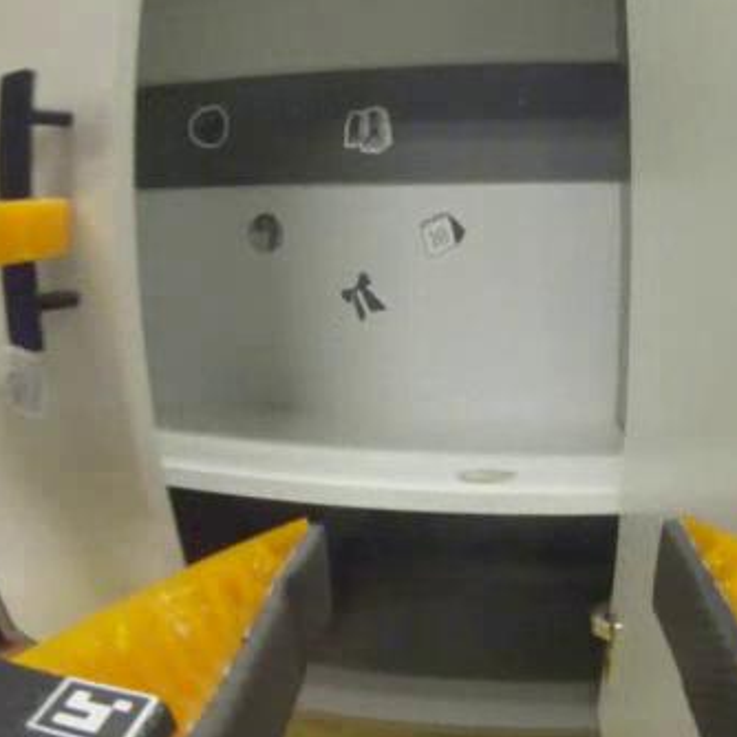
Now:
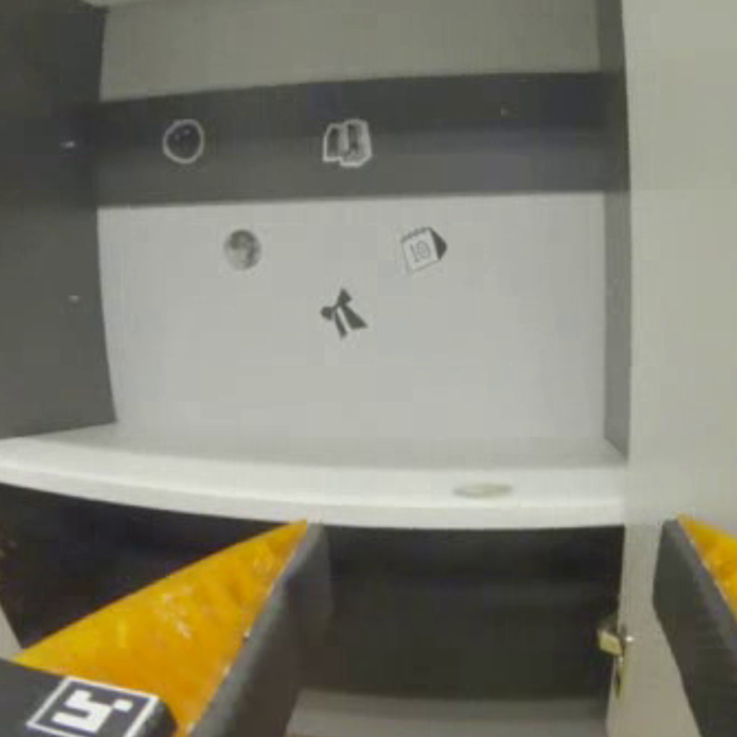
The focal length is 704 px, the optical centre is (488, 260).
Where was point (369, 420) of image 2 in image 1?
[383, 401]
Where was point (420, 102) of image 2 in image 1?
[439, 91]
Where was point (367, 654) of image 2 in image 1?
[371, 629]
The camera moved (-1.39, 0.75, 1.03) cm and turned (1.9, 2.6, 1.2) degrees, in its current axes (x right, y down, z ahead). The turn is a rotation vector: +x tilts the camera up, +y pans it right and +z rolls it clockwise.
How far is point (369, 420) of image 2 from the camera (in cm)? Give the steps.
In image 1: (383, 401)
Lens distortion: too large to triangulate
Estimated depth ≈ 54.1 cm
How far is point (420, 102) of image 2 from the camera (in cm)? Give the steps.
In image 1: (439, 91)
Lens distortion: too large to triangulate
Estimated depth ≈ 52.1 cm
